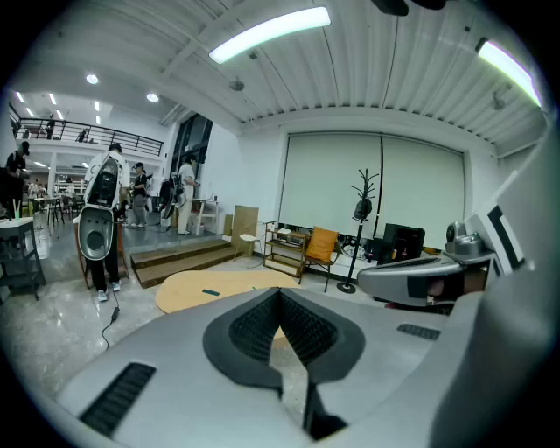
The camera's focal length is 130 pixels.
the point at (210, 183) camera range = 319 centimeters
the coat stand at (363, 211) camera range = 164 centimeters
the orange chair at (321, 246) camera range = 192 centimeters
